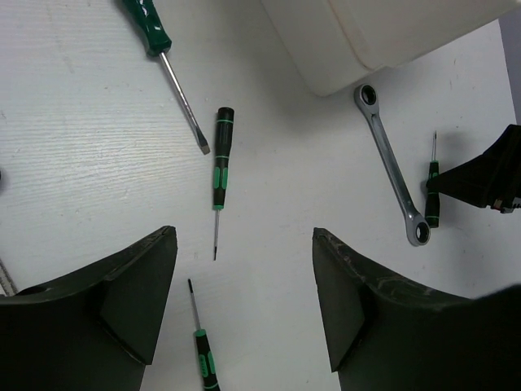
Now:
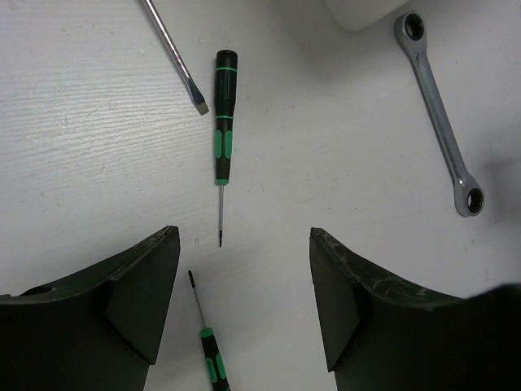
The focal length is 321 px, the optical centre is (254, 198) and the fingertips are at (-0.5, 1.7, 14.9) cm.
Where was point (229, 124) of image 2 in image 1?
[226, 163]
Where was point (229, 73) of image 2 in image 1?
[227, 124]
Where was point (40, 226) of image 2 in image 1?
[73, 236]
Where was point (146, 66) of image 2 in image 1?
[164, 116]
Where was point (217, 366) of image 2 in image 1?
[209, 362]
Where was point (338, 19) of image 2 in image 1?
[311, 87]
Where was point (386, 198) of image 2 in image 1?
[350, 227]
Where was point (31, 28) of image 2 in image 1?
[82, 86]
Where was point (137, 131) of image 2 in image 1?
[155, 165]
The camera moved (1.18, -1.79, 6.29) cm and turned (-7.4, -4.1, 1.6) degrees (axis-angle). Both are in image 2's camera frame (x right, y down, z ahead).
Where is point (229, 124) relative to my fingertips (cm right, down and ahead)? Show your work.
In image 1: (226, 163)
Lens distortion: small
Without the rotation = (226, 163) rotated by (7.4, 4.1, -1.6) degrees = (247, 121)
Disparity in x = 247 − 229 = 18 px
Pixels from centre = 247 − 254 = -7 px
Depth = (focal length × move right − pixels from centre × move ahead) ÷ disparity = (321 × 1.18 − (-7) × 6.29) ÷ 18 = (378.78 − (-44.03)) ÷ 18 = 422.81 ÷ 18 = 23.5 cm
Right of the camera = (x − centre x) × depth ÷ focal length = (229 − 254) × 23.5 ÷ 321 = -1.8 cm
Down from the camera = (y − centre y) × depth ÷ focal length = (124 − 198) × 23.5 ÷ 321 = -5.4 cm
From the fingertips = (right, down, depth) − fingertips = (-1.8, -5.4, 23.5) − (-0.5, 1.7, 14.9) = (-1.3, -7.1, 8.6) cm
Is that point where the fingertips would close? no
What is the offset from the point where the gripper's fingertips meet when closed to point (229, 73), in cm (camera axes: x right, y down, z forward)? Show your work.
In image 1: (227, 124)
Lens distortion: small
Without the rotation = (227, 124) rotated by (7.4, 4.1, -1.6) degrees = (247, 80)
Disparity in x = 247 − 229 = 18 px
Pixels from centre = 247 − 254 = -7 px
Depth = (focal length × move right − pixels from centre × move ahead) ÷ disparity = (321 × 1.18 − (-7) × 6.29) ÷ 18 = (378.78 − (-44.03)) ÷ 18 = 422.81 ÷ 18 = 23.5 cm
Right of the camera = (x − centre x) × depth ÷ focal length = (229 − 254) × 23.5 ÷ 321 = -1.8 cm
Down from the camera = (y − centre y) × depth ÷ focal length = (73 − 198) × 23.5 ÷ 321 = -9.2 cm
From the fingertips = (right, down, depth) − fingertips = (-1.8, -9.2, 23.5) − (-0.5, 1.7, 14.9) = (-1.3, -10.9, 8.6) cm
Is that point where the fingertips would close? no
